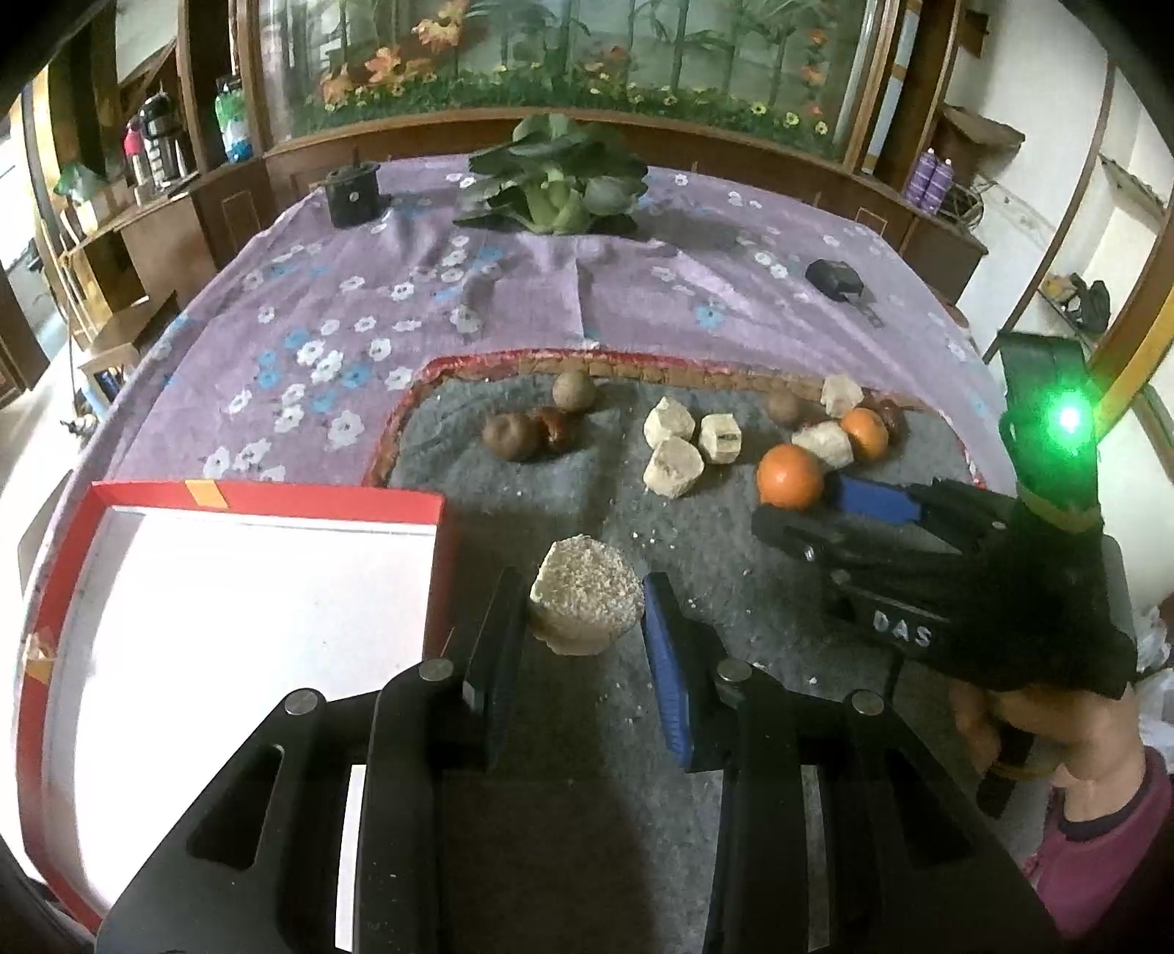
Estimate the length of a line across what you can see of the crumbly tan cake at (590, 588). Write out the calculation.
Physical size ≈ 3.2 cm
Edge pixels: (562, 655), (610, 545)
Size in the image = √((610 - 562)² + (655 - 545)²) = 120 px
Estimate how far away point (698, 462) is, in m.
0.21
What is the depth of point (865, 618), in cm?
11.9
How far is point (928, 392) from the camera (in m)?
0.30
